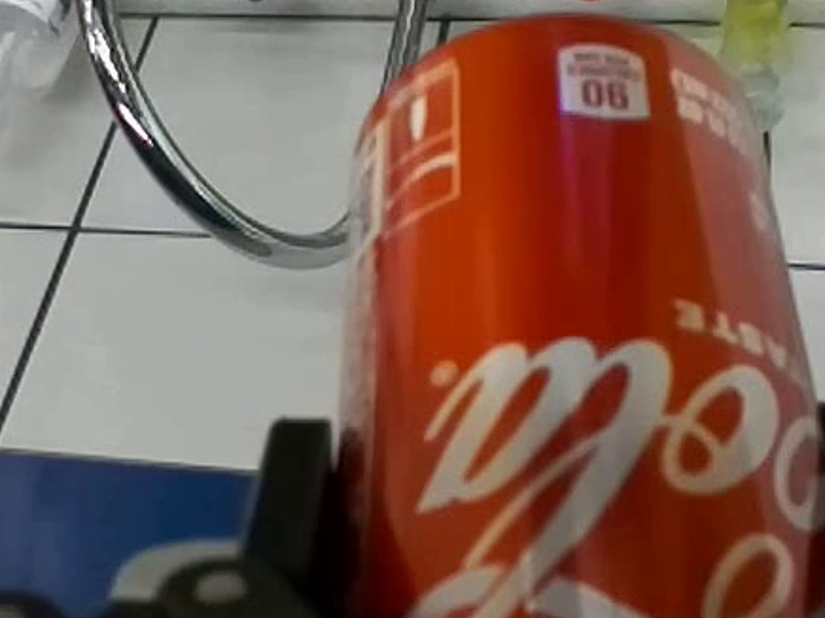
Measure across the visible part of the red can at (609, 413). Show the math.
Actual span: about 5.2 cm
Endpoints: (341, 465), (811, 374)
Apparent span = sqrt((811 - 341)^2 + (465 - 374)^2) = 479 px
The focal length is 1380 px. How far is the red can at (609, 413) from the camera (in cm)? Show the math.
Depth = focal length * actual span / apparent span = 1380 * 5.2 / 479 = 15.0 cm
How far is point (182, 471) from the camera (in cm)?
30.6
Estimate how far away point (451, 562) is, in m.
0.133
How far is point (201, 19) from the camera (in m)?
0.954
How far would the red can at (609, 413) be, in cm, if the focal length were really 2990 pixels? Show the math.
Depth = focal length * actual span / apparent span = 2990 * 5.2 / 479 = 32.5 cm
